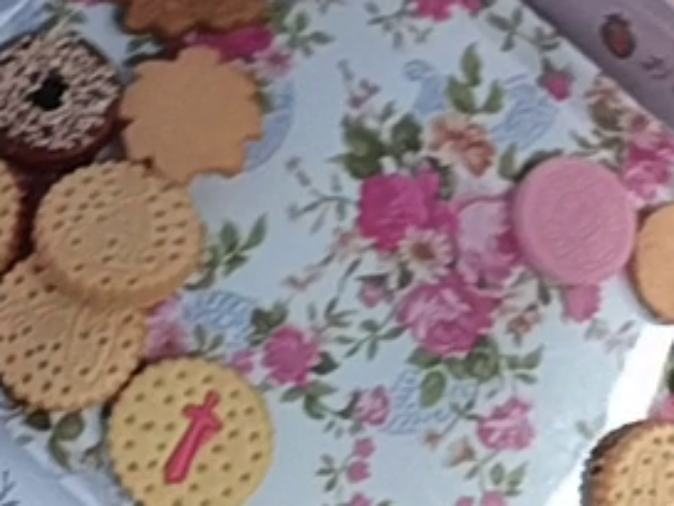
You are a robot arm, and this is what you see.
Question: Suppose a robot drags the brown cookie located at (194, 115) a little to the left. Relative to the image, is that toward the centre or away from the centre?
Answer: away from the centre

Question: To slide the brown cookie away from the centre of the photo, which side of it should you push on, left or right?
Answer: right

